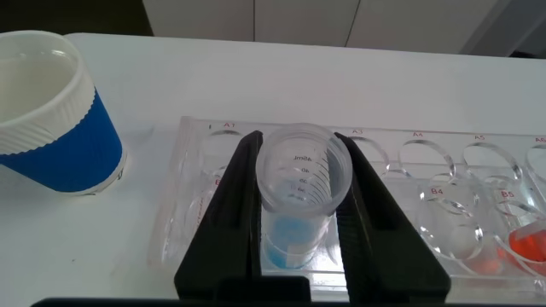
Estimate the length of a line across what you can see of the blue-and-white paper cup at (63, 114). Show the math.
Actual size ≈ 10.1 cm
Edge pixels: (63, 37), (63, 191)
Size in pixels = 191 - 37 = 154 px
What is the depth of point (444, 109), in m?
0.260
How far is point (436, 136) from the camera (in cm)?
24.4
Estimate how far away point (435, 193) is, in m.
0.213
